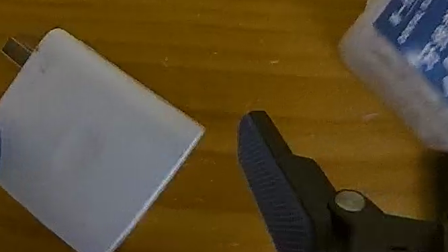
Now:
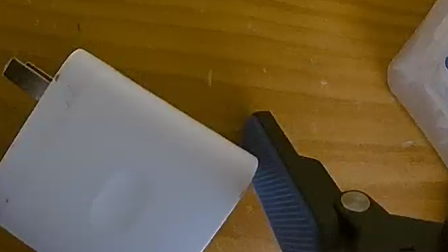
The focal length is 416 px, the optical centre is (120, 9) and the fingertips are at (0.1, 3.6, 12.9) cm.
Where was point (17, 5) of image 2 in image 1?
[9, 14]
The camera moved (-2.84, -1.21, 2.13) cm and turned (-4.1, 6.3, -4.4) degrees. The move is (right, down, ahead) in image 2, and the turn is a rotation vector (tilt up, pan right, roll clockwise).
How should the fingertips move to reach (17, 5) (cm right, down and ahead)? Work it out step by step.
Same point in image 1: (9, 14)
Lens distortion: small
Without the rotation = (9, 14) rotated by (4.1, -6.3, 4.4) degrees = (-41, -27)
Shift in x = -41 - 17 = -58 px
Pixels from centre = -41 - 120 = -161 px
Depth = (focal length * move right - pixels from centre * move ahead) / shift = (416 * (-2.84) - (-161) * 2.13) / (-58) = (-1181.44 - (-342.93)) / (-58) = -838.51 / (-58) = 14.5 cm
Right of the camera = (x - centre x) * depth / focal length = (17 - 120) * 14.5 / 416 = -3.6 cm
Down from the camera = (y - centre y) * depth / focal length = (5 - 9) * 14.5 / 416 = -0.1 cm
From the fingertips = (right, down, depth) - fingertips = (-3.6, -0.1, 14.5) - (0.1, 3.6, 12.9) = (-3.7, -3.7, 1.6) cm
Is that point where the fingertips would close? no
